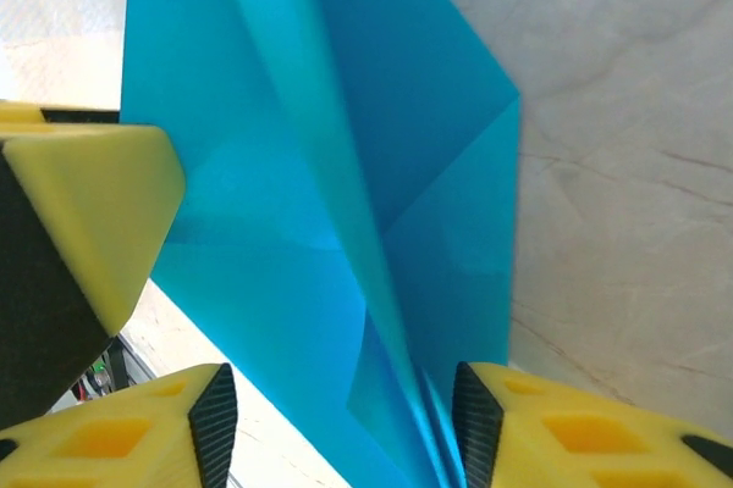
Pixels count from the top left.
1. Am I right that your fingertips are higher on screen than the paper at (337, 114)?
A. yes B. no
B. no
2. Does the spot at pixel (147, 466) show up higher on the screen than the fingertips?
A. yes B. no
B. no
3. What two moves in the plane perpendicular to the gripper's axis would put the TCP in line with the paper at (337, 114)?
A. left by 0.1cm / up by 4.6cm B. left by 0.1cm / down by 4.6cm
A. left by 0.1cm / up by 4.6cm
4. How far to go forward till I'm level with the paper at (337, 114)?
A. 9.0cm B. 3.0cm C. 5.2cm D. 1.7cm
B. 3.0cm
